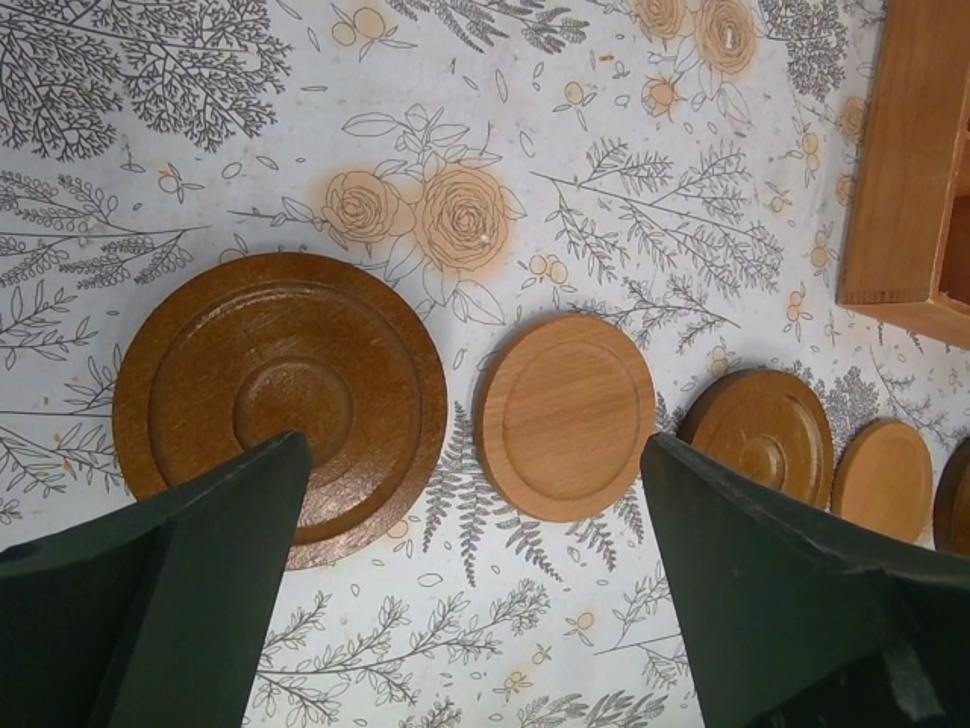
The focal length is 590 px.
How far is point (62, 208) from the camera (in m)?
0.178
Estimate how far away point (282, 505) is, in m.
0.131
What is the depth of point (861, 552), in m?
0.076
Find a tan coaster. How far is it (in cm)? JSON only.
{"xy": [760, 420], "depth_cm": 30.0}
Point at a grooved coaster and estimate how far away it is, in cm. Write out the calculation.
Position in the image: (278, 342)
Opposite edges: (138, 332), (432, 468)
Size in the image = sqrt((432 - 138)^2 + (468 - 332)^2) = 324 px
Real size ≈ 10.7 cm
Distance from the camera = focal length * real size / size in the image = 590 * 10.7 / 324 = 19.5 cm
